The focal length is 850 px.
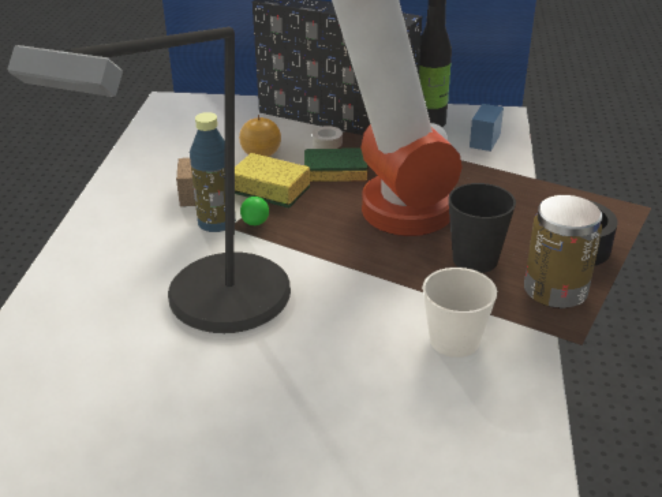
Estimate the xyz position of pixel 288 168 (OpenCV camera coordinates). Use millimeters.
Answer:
(-66, -124, 1314)

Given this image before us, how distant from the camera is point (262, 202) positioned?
48.52 inches

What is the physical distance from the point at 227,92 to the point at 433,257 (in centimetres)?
38.0

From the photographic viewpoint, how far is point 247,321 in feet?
3.440

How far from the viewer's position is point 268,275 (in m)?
1.123

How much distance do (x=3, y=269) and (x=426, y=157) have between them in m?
1.783

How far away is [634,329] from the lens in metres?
2.290

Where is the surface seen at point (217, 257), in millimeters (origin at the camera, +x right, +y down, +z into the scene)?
(-155, 12, 1157)

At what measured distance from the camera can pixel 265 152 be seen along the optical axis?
1389 mm

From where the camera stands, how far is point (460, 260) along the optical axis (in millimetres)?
1149

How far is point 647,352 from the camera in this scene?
7.267ft

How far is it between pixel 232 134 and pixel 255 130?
1.201 ft

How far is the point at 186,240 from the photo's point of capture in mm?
1222

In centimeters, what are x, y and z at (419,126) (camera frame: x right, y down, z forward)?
(12.0, -16.6, 115.4)

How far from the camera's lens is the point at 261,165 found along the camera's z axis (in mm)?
1322
